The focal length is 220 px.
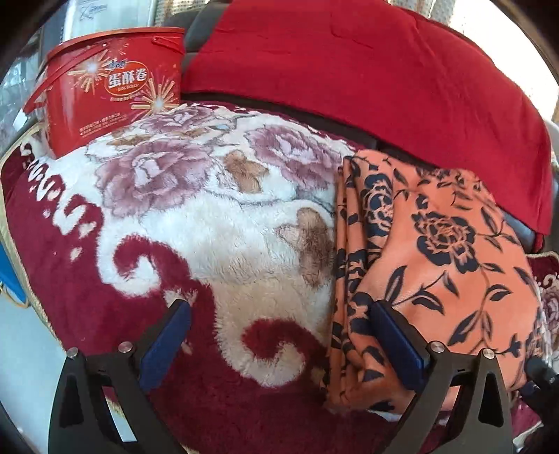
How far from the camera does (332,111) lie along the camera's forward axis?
1.246 ft

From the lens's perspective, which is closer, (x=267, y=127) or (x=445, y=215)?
(x=445, y=215)

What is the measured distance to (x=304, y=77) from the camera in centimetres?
36.7

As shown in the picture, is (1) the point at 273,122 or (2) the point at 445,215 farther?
(1) the point at 273,122

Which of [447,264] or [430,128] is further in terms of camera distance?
[430,128]

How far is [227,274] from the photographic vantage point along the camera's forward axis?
0.438 feet

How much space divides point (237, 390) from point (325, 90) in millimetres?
499

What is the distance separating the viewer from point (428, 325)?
0.305 feet

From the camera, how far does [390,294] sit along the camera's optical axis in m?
0.110

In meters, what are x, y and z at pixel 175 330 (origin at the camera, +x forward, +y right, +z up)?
(0.088, -0.050, -0.044)

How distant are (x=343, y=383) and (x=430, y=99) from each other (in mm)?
557

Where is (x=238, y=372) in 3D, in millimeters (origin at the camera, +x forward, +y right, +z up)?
(100, -22, -74)

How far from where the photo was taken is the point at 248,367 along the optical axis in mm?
104

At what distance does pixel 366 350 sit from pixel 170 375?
0.341ft

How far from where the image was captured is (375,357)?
8.4cm

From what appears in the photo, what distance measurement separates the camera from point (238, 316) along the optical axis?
0.394 ft

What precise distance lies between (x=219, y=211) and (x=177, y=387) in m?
0.124
